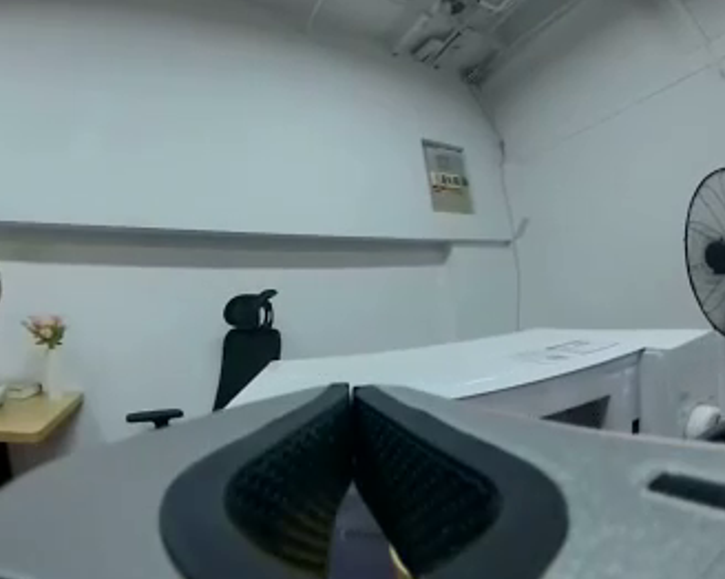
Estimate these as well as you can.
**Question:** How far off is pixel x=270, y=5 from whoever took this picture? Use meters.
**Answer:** 1.68

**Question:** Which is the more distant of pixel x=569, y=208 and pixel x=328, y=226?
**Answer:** pixel x=569, y=208

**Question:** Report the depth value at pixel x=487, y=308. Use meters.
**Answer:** 2.47

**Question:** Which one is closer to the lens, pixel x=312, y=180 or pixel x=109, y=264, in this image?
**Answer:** pixel x=109, y=264

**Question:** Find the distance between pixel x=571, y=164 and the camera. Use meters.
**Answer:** 2.15

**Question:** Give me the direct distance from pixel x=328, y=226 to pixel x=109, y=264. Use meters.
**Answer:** 1.12

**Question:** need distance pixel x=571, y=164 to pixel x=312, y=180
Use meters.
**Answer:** 1.92

